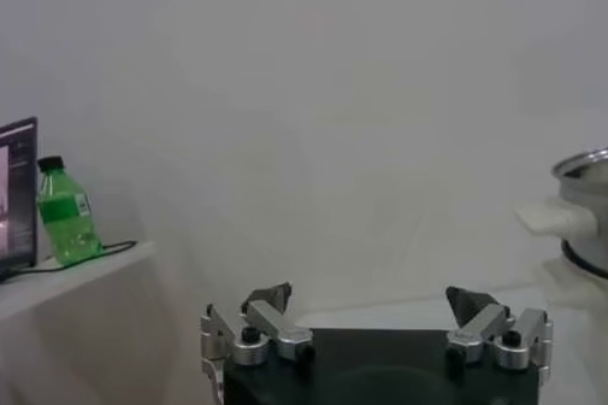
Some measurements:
Q: Distance between the green bottle @ (68, 212) and the side table @ (52, 285) please
I need it in m.
A: It's about 0.135 m.
Q: What would the green bottle @ (68, 212) measure tip to tip (m)?
A: About 0.164 m.
